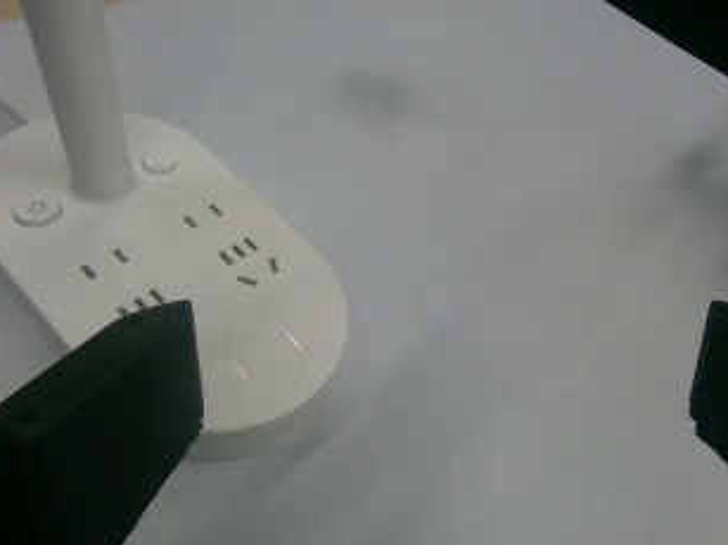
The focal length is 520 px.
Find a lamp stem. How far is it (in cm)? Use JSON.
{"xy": [74, 95], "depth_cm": 17.5}
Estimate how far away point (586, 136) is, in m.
0.400
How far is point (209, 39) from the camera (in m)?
0.346
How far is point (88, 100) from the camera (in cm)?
17.7
